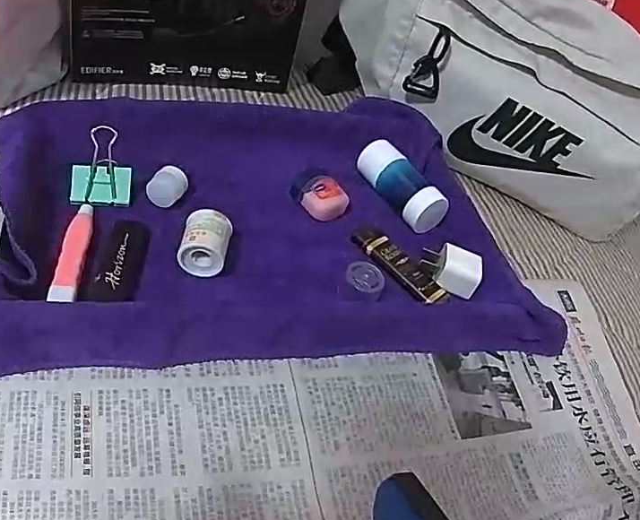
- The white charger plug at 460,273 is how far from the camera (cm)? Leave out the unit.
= 37.5
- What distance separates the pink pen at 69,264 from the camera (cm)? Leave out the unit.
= 29.9
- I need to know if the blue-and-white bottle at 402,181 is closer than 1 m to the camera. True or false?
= True
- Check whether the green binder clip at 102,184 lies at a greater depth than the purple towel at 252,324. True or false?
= True
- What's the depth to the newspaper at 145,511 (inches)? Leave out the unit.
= 9.0
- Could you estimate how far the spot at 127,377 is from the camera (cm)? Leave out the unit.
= 27.8
